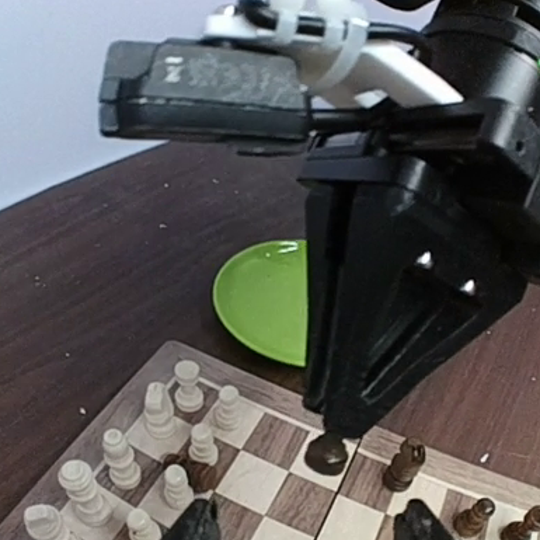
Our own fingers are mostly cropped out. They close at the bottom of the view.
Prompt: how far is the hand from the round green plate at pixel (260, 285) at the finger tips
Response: About 307 millimetres from the round green plate at pixel (260, 285).

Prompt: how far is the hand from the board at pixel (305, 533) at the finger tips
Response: About 146 millimetres from the board at pixel (305, 533).

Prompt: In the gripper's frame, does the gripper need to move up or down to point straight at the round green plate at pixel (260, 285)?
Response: In the end effector's frame, pointing straight at the round green plate at pixel (260, 285) requires the gripper to move down.

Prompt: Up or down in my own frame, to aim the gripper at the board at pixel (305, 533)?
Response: In the gripper's own frame, pointing straight at the board at pixel (305, 533) requires the gripper to move down.

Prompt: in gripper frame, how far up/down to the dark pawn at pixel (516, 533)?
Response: In the gripper's own frame, the vertical correction needed to align with the dark pawn at pixel (516, 533) is 128 millimetres down.

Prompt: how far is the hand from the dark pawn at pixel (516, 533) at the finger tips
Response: About 188 millimetres from the dark pawn at pixel (516, 533).

